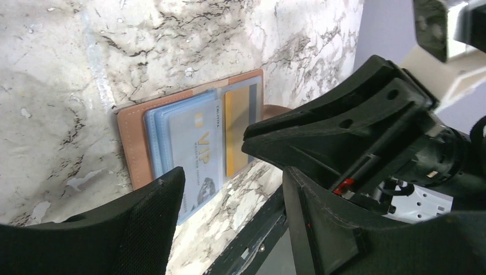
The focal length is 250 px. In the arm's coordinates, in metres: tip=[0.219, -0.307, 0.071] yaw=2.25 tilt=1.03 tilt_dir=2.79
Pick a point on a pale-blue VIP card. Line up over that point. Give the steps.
Pale-blue VIP card: at (195, 124)
Going straight down, the gripper lands at: (176, 150)
Gap right in the image ~ 0.018 m
Gap up in the image ~ 0.013 m
Image right, in the arm's axes = (cos(yaw), sin(yaw)) = (cos(2.25), sin(2.25)) = (-0.628, 0.778)
Image up, in the arm's axes = (-sin(yaw), cos(yaw)) = (-0.778, -0.628)
Move = gap right * image right + gap up * image up = 0.018 * (-0.628, 0.778) + 0.013 * (-0.778, -0.628) = (-0.021, 0.006) m
New position = tip + move = (0.219, -0.307) + (-0.021, 0.006) = (0.198, -0.301) m
Distance to move = sqrt((-0.021)**2 + 0.006**2) = 0.022 m
Lined up to begin with (within 0.02 m)? 0.022 >= 0.02, so no
